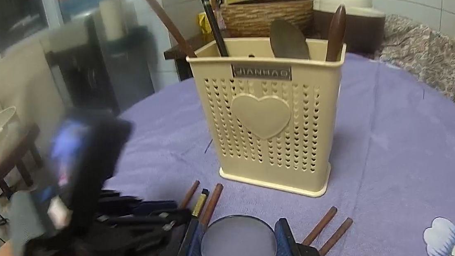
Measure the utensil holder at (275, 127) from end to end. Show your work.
Real size ≈ 16.4 cm
Opposite edges: (249, 183), (268, 39)
Apparent size = √((268 − 249)² + (183 − 39)²) = 145 px
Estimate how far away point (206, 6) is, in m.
0.242
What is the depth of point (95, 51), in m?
0.781
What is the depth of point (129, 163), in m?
0.361
